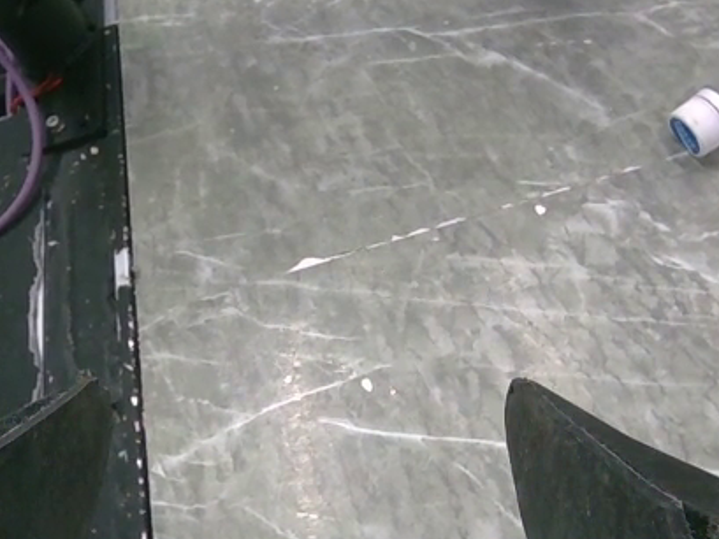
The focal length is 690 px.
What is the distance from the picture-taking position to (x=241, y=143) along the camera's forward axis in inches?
18.83

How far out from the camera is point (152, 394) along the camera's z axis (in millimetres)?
403

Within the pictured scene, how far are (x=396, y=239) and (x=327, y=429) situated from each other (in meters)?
0.121

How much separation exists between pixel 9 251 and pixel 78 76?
0.152 metres

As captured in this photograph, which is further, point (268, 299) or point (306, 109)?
point (306, 109)

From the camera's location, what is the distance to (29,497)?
0.350ft

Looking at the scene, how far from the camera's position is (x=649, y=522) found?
80 mm

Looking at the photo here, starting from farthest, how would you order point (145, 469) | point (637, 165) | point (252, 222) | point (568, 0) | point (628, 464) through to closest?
point (568, 0) > point (252, 222) > point (637, 165) > point (145, 469) > point (628, 464)

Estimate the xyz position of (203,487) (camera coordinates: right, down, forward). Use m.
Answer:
(-0.086, 0.120, 0.369)

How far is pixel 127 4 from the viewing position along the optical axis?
576 millimetres

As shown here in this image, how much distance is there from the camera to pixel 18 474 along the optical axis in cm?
10.3

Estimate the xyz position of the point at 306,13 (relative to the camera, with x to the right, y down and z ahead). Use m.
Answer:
(-0.040, -0.190, 0.523)

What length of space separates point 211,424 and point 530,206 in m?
0.222

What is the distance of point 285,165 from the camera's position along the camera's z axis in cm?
46.1

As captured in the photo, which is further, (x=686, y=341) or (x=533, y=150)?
(x=533, y=150)

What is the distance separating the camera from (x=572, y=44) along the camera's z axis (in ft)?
1.498

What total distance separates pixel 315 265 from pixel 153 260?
0.111 meters

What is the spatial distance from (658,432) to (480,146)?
0.197 metres

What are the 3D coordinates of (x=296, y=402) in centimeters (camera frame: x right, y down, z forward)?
(-3.5, 7.5, 38.1)

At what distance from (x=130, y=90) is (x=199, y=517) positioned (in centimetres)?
32.9

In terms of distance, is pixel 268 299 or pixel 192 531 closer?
pixel 192 531

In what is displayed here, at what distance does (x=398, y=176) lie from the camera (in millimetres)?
438

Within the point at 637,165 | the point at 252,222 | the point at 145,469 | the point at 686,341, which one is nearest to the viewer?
the point at 686,341
